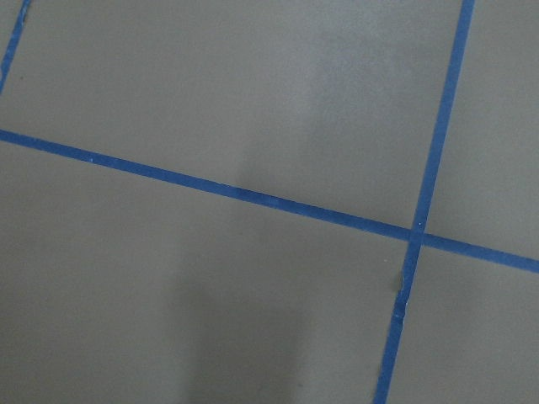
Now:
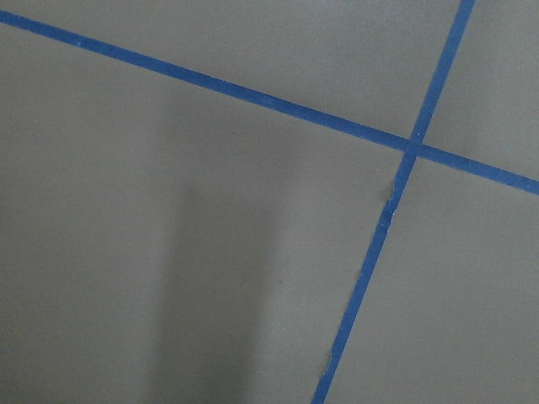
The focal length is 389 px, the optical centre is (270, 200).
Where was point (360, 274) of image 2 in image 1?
[381, 371]
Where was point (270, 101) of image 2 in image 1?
[275, 201]
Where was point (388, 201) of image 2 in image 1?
[399, 291]
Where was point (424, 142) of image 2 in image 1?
[426, 231]
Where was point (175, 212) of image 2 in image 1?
[186, 317]
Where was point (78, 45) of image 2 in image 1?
[91, 161]
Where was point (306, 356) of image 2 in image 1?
out of view
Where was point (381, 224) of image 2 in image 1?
[395, 315]
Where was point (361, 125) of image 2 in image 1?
[364, 219]
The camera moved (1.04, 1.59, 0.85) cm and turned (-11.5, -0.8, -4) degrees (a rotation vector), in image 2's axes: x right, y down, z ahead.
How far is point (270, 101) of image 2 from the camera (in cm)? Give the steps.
Match in image 1: (275, 201)
Lens distortion: small
Corrected for the turn = (275, 201) rotated by (11.5, 0.8, 4) degrees = (283, 123)
Disparity in y = 123 - 101 = 22 px
Pixels from centre = 123 - 200 = -77 px
Depth = (focal length * move down - pixels from centre * move ahead) / disparity = (389 * 1.59 - (-77) * 0.85) / 22 = (618.51 - (-65.45)) / 22 = 683.96 / 22 = 31.1 cm
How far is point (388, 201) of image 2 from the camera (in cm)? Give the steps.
Match in image 1: (399, 291)
Lens distortion: small
Corrected for the turn = (399, 291) rotated by (11.5, 0.8, 4) degrees = (398, 220)
Disparity in y = 220 - 201 = 19 px
Pixels from centre = 220 - 200 = 20 px
Depth = (focal length * move down - pixels from centre * move ahead) / disparity = (389 * 1.59 - 20 * 0.85) / 19 = (618.51 - 17) / 19 = 601.51 / 19 = 31.7 cm
